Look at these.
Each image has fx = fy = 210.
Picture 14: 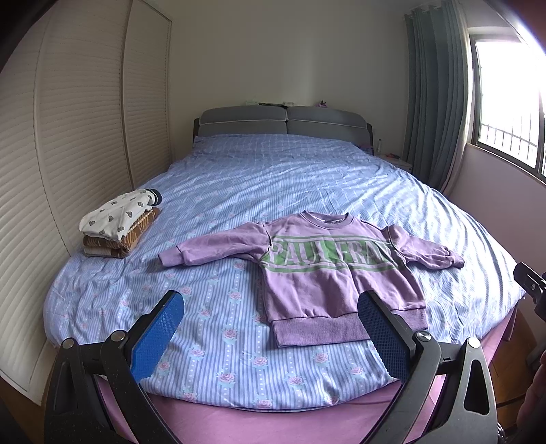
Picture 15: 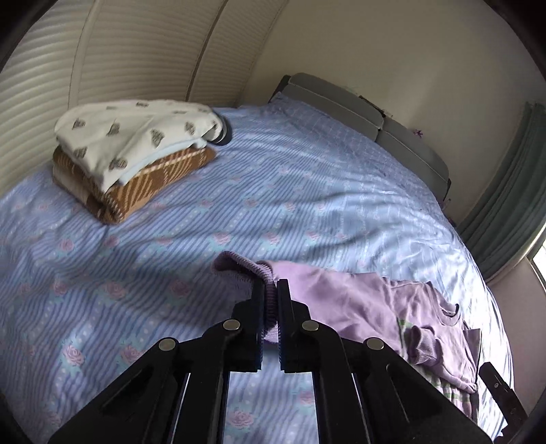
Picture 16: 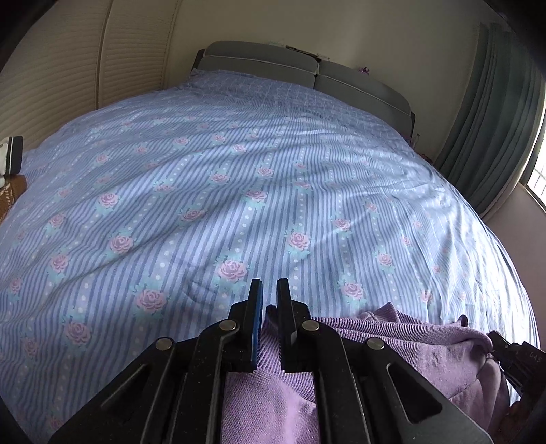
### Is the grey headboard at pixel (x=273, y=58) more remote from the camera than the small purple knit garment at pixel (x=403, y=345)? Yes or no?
Yes

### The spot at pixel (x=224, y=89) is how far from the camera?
Approximately 87 cm

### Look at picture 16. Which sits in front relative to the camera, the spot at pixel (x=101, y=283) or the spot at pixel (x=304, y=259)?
The spot at pixel (x=101, y=283)

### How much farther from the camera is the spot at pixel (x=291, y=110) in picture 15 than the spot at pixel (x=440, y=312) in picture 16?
108 cm

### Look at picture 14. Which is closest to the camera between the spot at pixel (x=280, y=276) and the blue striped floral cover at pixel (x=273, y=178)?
The spot at pixel (x=280, y=276)

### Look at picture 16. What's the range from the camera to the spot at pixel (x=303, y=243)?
Approximately 19 cm

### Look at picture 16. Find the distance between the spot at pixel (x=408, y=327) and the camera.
Approximately 12 cm

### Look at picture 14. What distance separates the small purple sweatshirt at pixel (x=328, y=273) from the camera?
Approximately 43 cm

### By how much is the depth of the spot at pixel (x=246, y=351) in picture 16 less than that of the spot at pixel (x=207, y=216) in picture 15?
20 cm

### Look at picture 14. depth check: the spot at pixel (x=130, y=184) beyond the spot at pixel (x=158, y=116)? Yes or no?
No

